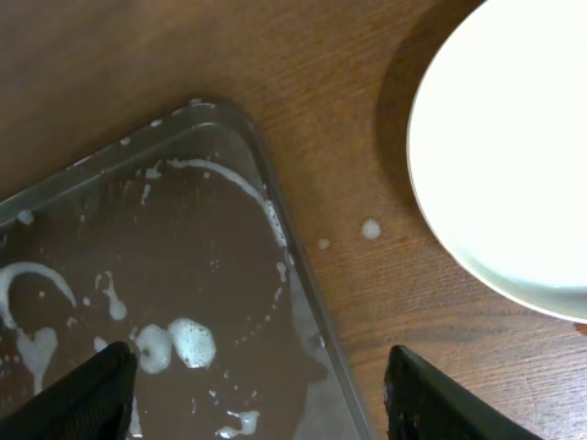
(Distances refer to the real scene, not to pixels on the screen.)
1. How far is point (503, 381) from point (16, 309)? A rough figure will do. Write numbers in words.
thirty-six centimetres
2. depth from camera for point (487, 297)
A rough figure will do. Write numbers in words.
twenty-five centimetres
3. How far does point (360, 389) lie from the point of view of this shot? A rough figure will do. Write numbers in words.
twenty-six centimetres
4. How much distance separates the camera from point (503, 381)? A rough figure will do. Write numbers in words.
twenty-four centimetres
